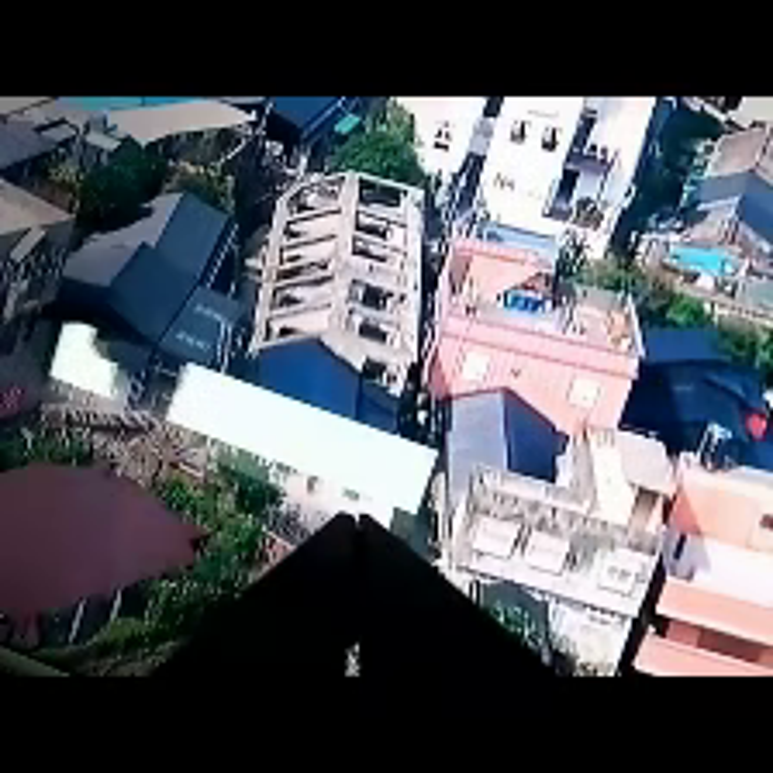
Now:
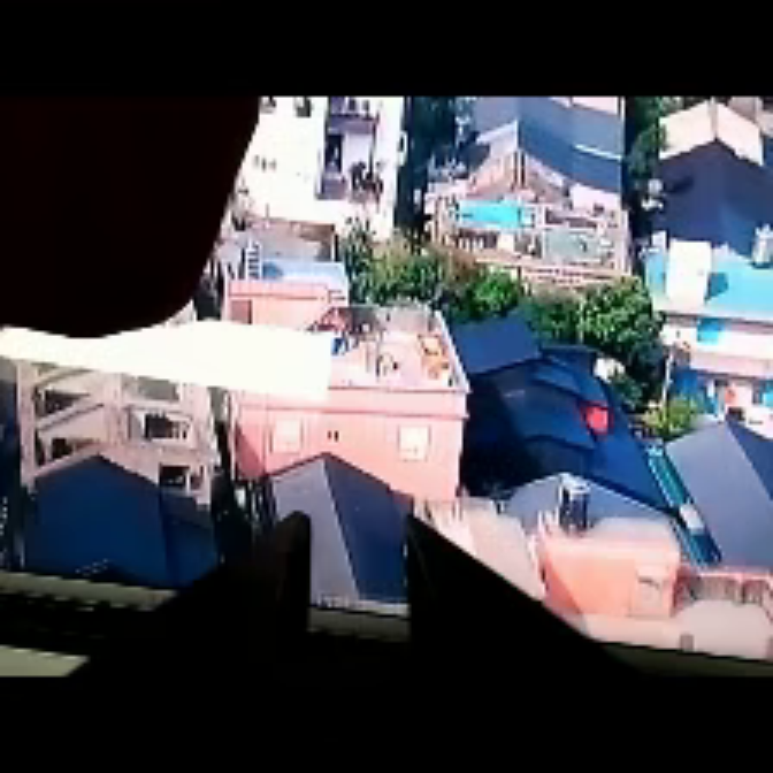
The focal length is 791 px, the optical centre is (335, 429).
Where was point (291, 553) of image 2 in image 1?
on the gripper
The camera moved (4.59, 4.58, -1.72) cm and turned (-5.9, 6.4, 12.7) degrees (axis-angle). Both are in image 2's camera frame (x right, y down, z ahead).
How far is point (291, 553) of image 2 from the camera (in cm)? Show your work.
In image 1: it moves with the camera, so can't triangulate
Depth by eye ≈ 17.1 cm
